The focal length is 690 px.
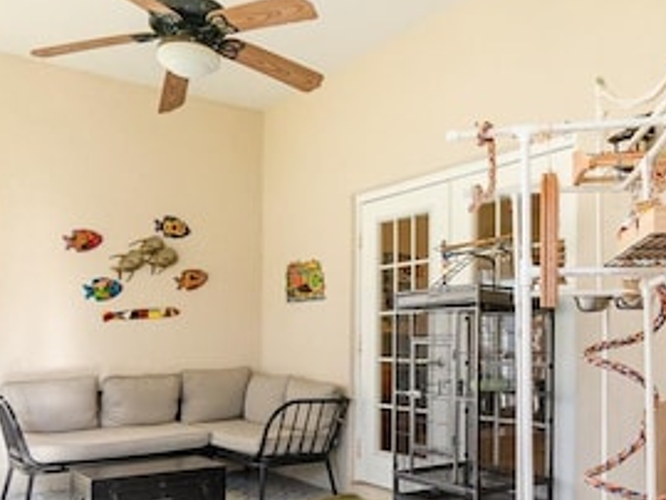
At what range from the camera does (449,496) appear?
12.0ft

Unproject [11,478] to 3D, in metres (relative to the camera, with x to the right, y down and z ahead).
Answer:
(-2.26, 1.63, 4.78)

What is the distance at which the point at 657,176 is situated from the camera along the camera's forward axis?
5.96ft

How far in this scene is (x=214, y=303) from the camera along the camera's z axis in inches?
234

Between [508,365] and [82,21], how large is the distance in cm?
343

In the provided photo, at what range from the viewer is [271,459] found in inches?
178

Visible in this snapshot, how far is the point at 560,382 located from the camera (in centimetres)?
349

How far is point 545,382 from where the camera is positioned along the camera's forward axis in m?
3.49

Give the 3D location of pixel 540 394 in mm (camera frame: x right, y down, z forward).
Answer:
(1111, 779, 3522)

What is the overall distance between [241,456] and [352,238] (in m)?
1.79

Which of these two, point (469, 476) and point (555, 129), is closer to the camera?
point (555, 129)

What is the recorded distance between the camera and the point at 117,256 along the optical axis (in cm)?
555

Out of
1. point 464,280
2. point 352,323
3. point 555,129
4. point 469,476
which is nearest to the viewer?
point 555,129

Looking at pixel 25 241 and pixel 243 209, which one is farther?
pixel 243 209

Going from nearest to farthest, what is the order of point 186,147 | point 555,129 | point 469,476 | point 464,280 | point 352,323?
1. point 555,129
2. point 469,476
3. point 464,280
4. point 352,323
5. point 186,147

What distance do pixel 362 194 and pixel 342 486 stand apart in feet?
7.07

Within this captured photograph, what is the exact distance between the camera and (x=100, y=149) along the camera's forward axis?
18.3ft

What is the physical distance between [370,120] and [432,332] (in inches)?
66.0

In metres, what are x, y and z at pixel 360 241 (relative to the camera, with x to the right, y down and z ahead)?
(0.21, -0.04, 5.09)

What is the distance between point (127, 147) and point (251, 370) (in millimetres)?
2074

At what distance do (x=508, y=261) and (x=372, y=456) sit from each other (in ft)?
5.68

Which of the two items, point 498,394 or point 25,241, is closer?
point 498,394

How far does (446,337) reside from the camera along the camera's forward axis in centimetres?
419
